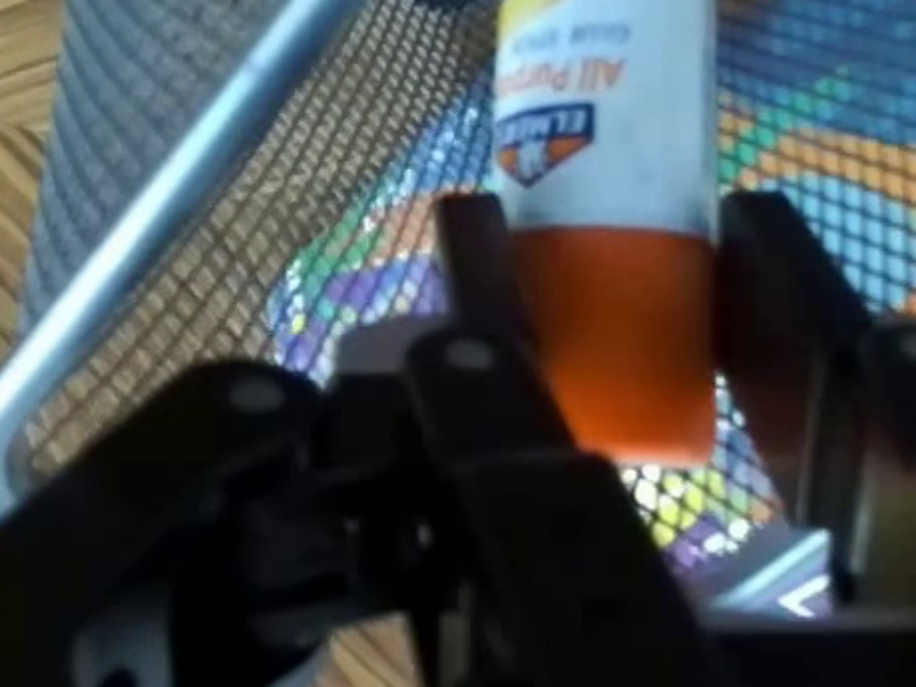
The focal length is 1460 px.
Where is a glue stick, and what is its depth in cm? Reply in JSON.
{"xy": [590, 68], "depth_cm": 16.7}
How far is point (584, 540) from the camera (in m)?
0.094
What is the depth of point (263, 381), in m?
0.120
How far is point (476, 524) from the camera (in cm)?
9.5
